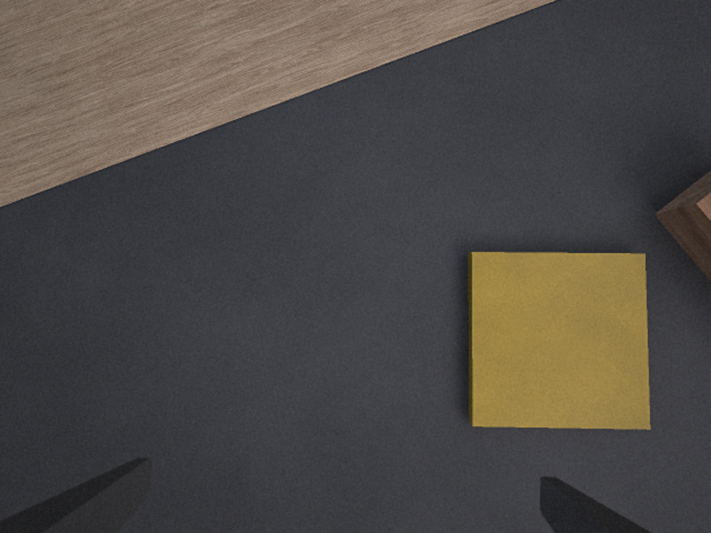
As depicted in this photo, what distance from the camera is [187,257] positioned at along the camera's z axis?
181 mm

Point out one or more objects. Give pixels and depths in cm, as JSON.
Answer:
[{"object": "tile", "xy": [558, 340], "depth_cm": 17.1}]

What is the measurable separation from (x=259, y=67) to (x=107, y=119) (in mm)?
422

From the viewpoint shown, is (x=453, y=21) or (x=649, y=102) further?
(x=453, y=21)

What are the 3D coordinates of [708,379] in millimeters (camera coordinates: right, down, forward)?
(154, 49, 174)

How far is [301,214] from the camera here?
0.18 m

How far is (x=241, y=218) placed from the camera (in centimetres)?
18.2

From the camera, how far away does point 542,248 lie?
0.18 metres

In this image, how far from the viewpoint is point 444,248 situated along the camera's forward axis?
180 mm

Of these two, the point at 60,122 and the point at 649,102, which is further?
the point at 60,122

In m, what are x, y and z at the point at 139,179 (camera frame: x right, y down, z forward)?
(-0.099, -0.040, 0.184)

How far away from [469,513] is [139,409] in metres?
0.15

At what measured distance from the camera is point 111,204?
0.18m

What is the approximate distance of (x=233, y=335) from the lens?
0.18 metres

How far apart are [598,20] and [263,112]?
159 millimetres

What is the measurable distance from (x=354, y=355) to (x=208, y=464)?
0.08 m

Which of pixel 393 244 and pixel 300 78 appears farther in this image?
pixel 300 78

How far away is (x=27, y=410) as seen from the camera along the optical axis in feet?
0.59
